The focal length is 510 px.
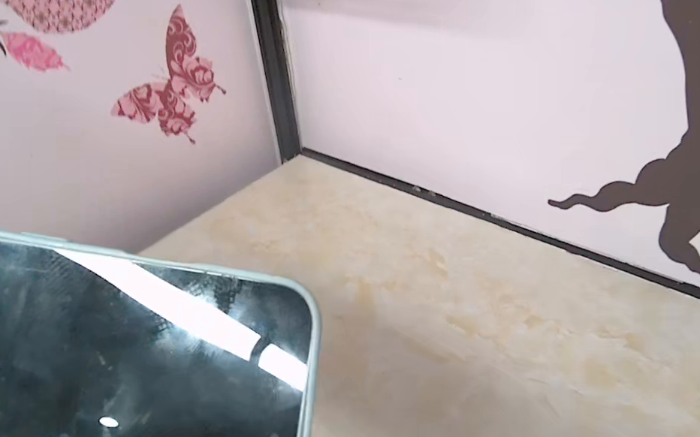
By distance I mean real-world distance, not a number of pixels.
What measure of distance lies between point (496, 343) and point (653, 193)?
0.230 m

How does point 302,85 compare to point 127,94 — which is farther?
point 302,85

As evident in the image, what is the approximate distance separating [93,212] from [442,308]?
508mm

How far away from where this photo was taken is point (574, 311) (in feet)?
1.758

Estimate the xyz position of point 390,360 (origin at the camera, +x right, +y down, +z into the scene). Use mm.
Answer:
(38, 132, 507)

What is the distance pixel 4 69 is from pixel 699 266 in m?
0.807

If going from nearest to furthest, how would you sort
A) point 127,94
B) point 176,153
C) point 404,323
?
point 404,323, point 127,94, point 176,153

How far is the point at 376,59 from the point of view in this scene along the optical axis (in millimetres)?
728

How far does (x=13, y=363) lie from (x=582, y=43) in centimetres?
56.6

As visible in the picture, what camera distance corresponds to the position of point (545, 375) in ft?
1.563

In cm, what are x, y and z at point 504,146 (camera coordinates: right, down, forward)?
(18.9, -8.4, 65.6)

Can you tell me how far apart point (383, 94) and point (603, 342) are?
41.9 cm

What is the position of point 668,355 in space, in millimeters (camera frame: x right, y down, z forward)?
(283, 116, 482)

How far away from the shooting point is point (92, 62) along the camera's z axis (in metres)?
0.649

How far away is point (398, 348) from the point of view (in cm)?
51.8

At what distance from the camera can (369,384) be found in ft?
1.589

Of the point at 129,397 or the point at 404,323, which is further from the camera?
the point at 404,323

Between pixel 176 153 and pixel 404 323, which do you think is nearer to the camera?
pixel 404 323

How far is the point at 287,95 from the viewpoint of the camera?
0.876 m

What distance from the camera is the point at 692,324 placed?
509 mm

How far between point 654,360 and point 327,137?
56.0cm

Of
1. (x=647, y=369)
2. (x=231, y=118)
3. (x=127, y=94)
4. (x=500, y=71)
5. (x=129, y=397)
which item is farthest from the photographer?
(x=231, y=118)

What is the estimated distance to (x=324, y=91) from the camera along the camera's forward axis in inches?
32.50
